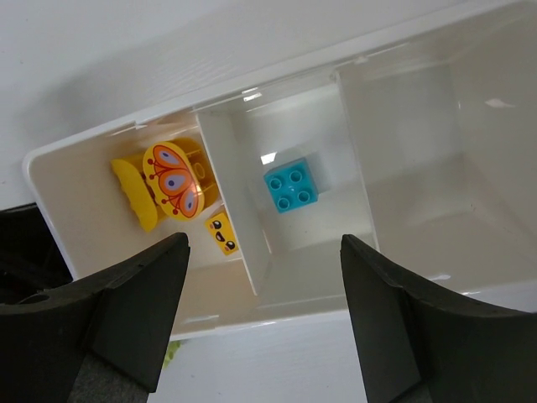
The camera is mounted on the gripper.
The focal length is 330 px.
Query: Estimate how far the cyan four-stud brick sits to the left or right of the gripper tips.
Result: About 17 mm right, I think.
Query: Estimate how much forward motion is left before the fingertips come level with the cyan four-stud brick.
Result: Roughly 83 mm.
